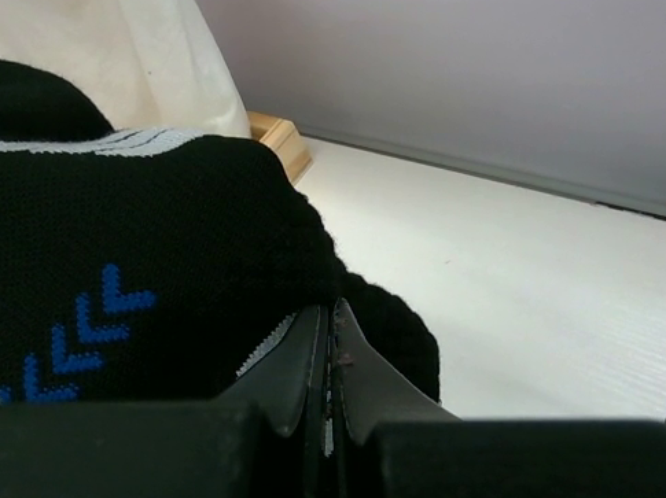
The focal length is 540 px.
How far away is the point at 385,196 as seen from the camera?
17.51 inches

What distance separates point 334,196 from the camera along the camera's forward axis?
466mm

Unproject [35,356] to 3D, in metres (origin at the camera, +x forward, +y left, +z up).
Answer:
(0.111, 0.063, -0.022)

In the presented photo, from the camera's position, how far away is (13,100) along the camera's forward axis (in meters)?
0.127

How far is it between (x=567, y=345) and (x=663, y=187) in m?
0.155

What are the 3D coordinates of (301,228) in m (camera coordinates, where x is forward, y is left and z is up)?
(0.137, 0.008, 0.005)

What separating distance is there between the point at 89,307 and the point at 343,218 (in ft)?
1.117

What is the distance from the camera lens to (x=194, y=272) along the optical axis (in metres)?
0.123

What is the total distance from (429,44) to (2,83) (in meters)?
0.344

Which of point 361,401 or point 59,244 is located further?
point 59,244

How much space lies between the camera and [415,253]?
1.313 ft

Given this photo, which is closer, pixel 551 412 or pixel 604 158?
pixel 551 412

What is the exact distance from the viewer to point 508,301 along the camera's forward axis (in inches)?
13.81

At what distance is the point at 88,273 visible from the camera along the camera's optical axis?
115 mm

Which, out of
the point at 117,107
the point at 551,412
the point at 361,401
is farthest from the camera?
the point at 117,107

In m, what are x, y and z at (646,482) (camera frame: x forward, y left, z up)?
(0.032, -0.018, -0.014)

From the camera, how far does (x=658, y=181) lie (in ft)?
1.261

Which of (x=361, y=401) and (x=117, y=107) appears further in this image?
(x=117, y=107)

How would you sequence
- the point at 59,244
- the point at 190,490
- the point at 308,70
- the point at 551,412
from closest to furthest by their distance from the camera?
the point at 190,490, the point at 59,244, the point at 551,412, the point at 308,70

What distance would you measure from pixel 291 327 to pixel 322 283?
0.63 inches

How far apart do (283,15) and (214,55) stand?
0.113 meters

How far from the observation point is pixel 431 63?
0.427 meters

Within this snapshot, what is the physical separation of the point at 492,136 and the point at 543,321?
0.179m
